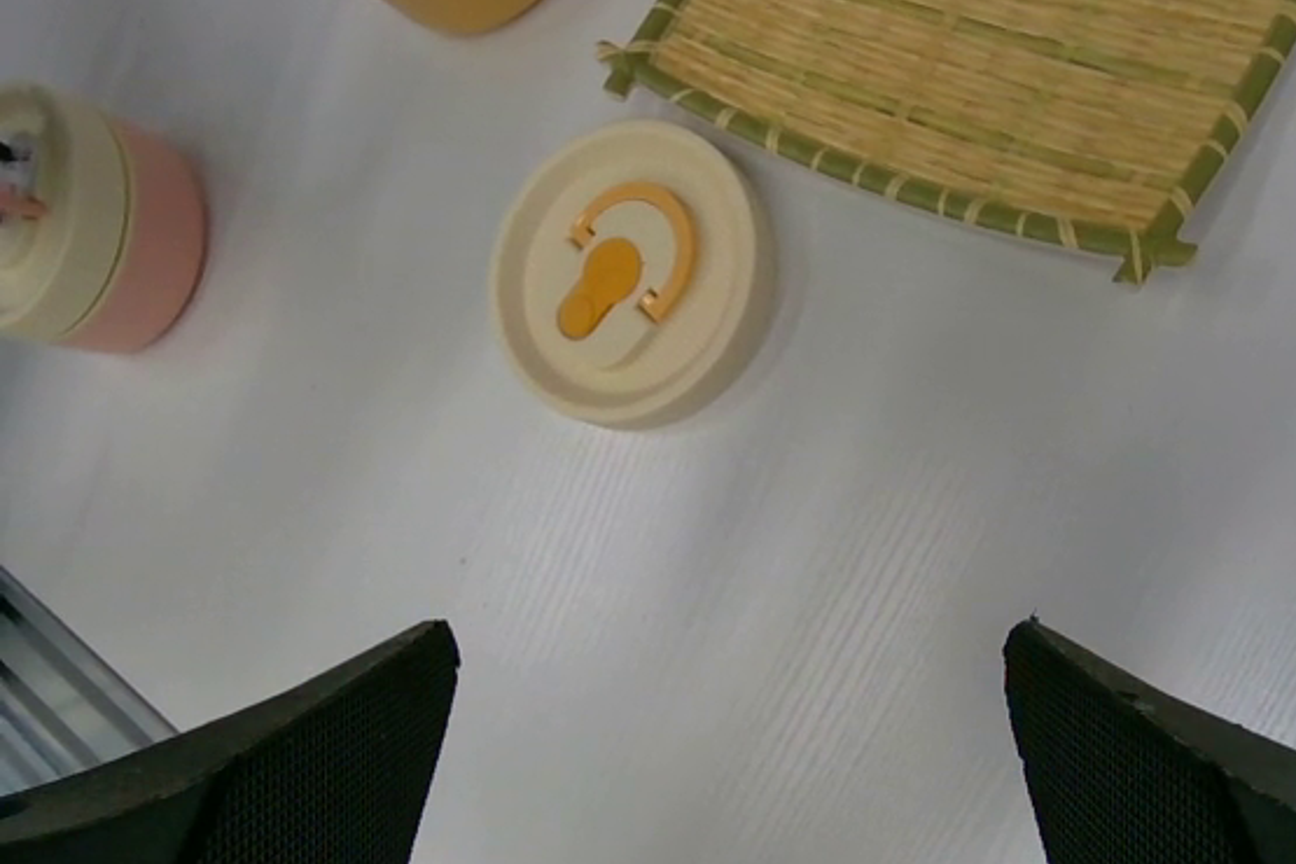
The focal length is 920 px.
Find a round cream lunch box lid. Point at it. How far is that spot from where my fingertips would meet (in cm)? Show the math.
Where the fingertips would meet: pixel (724, 641), depth ≈ 14.9 cm
Round cream lunch box lid: pixel (640, 234), depth ≈ 33.9 cm
Ahead = object depth − fingertip depth = 33.9 − 14.9 = 19.0 cm
Right of the fingertips ≈ -3.6 cm
Down from the fingertips ≈ -12.5 cm
Straight-line distance = √(ahead² + right² + down²) = √(19.0² + (-3.6)² + (-12.5)²) = 23.0 cm
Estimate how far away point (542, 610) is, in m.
0.37
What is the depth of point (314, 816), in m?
0.10
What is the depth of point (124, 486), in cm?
46.8
